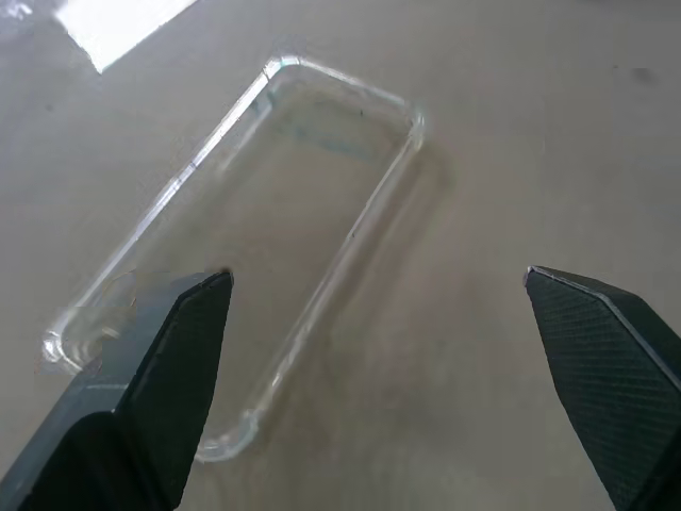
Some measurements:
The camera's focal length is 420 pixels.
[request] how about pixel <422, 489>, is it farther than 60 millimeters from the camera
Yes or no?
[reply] yes
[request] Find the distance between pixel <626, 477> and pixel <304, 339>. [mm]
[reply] roughly 82 millimeters
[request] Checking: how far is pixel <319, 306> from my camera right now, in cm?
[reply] roughly 13.1 centimeters
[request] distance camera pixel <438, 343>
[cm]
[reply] roughly 12.3 centimeters
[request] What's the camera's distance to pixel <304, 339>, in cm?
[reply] roughly 12.6 centimeters
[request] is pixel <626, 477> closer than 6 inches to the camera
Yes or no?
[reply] yes
